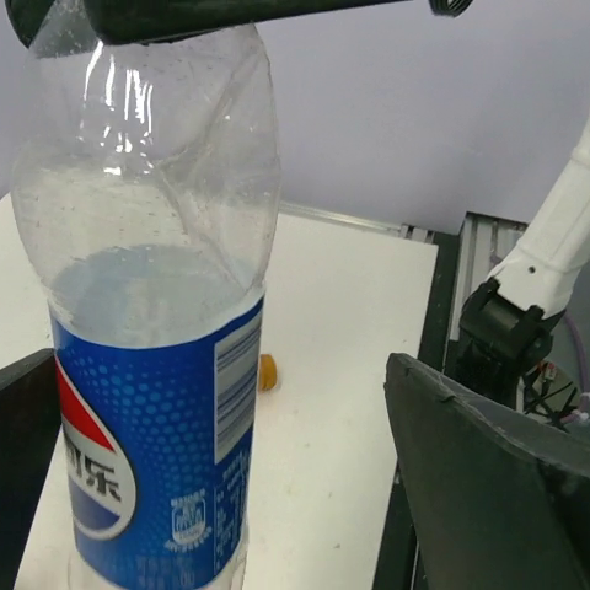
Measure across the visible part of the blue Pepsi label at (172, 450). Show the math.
Real size ≈ 4.5 cm
Edge pixels: (68, 460), (250, 443)
Apparent size = √((250 - 68)² + (460 - 443)²) = 183 px
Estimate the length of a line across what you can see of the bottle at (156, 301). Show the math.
Real size ≈ 4.6 cm
Edge pixels: (45, 291), (261, 312)
Apparent size = √((261 - 45)² + (312 - 291)²) = 217 px
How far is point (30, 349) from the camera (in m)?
0.669
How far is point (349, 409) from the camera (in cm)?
60.0
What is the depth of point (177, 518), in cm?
12.9
